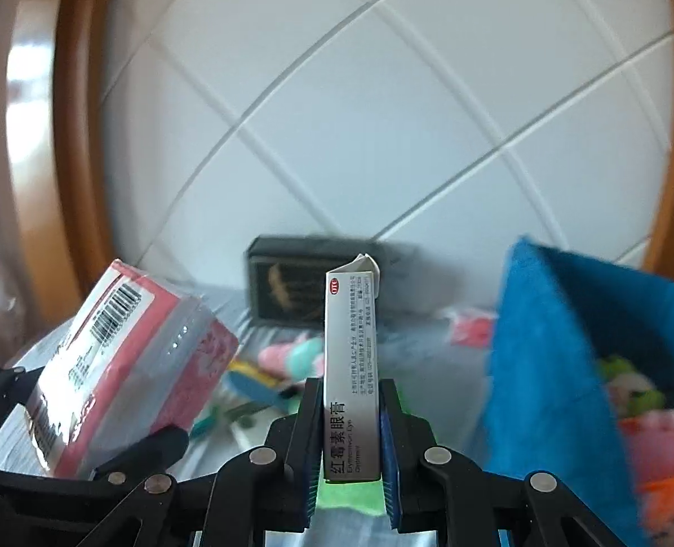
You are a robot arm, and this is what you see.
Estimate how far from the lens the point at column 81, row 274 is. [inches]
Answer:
32.9 inches
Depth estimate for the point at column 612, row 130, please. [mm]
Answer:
542 millimetres
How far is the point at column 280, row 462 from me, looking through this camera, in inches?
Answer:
2.9 inches
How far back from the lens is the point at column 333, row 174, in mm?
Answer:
725 millimetres
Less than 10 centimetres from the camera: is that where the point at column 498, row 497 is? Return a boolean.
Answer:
True
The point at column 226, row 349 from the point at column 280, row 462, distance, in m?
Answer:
0.076 metres
